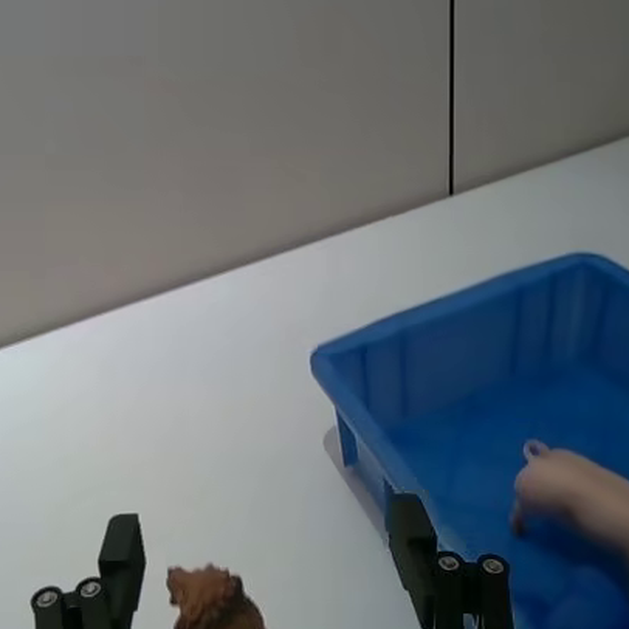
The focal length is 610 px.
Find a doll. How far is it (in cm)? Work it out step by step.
Pixel: (220, 615)
Edges: (176, 619), (253, 602)
Apparent size = √((253 − 176)² + (619 − 602)²) = 79 px
True size ≈ 2.9 cm
Distance from the camera = focal length × true size ÷ apparent size = 610 × 2.9 ÷ 79 = 22.4 cm
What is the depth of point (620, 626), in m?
0.214
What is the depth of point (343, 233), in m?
0.545
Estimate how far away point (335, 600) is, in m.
0.282
